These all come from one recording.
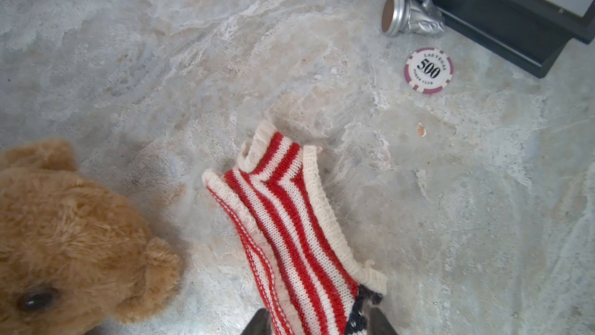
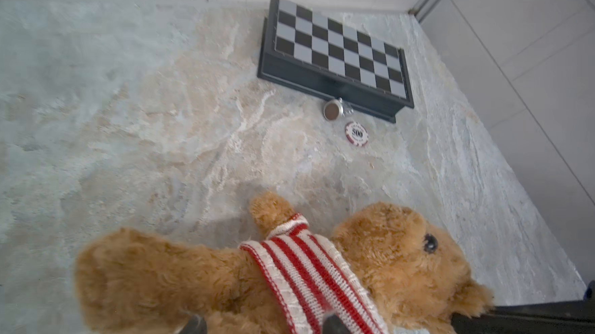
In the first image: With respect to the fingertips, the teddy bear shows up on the left side of the frame.
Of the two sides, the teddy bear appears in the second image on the right.
